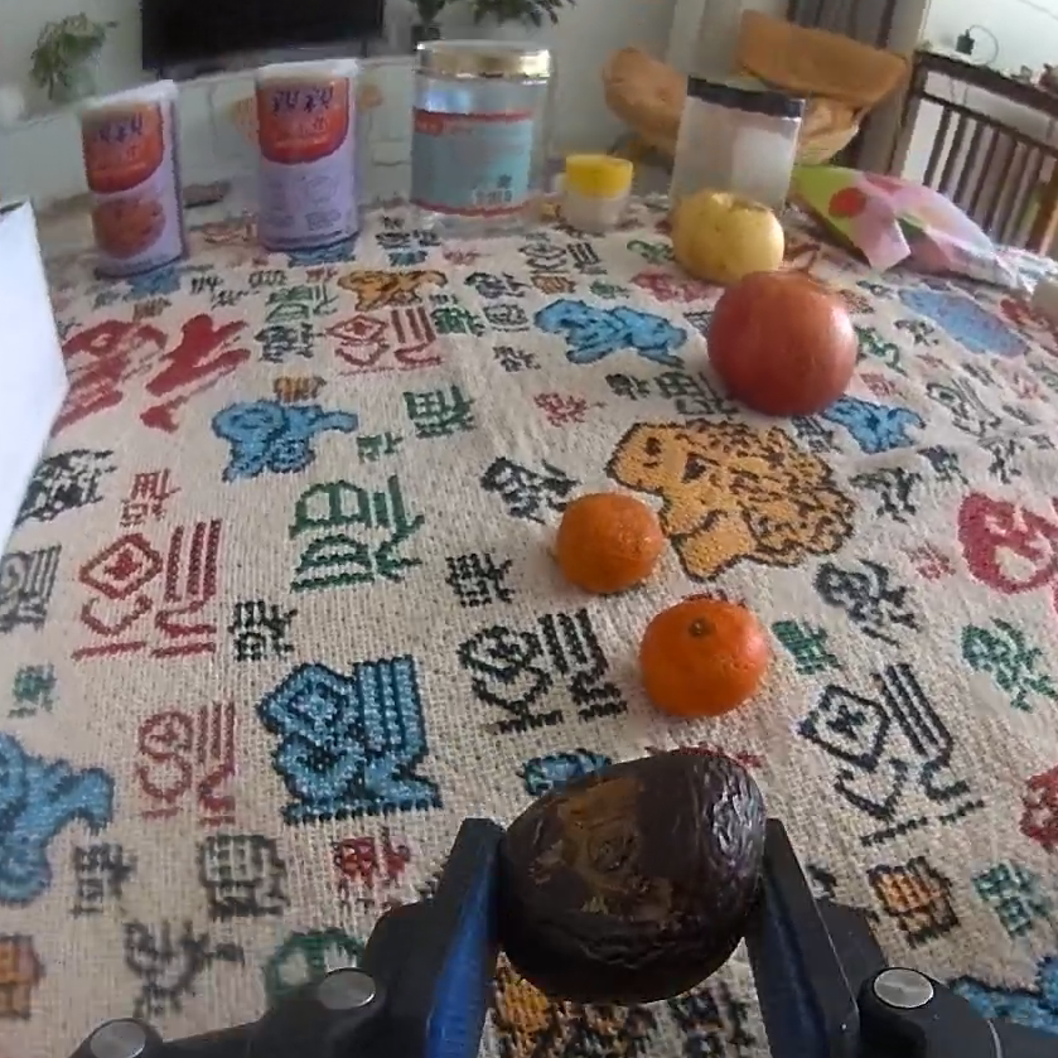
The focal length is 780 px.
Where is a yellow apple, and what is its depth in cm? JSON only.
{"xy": [728, 233], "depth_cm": 40.2}
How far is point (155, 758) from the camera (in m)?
0.179
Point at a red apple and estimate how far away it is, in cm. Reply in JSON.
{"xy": [781, 341], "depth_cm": 30.1}
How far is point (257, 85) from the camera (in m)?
0.332
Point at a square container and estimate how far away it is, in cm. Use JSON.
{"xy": [739, 138], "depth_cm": 43.9}
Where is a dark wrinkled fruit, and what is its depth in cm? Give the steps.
Pixel: (632, 880)
Endpoints: (499, 877), (759, 877)
Apparent size = 759 - 499 = 260 px
True size: about 3.7 cm
Depth = focal length * true size / apparent size = 780 * 3.7 / 260 = 11.1 cm
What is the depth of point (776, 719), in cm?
21.6
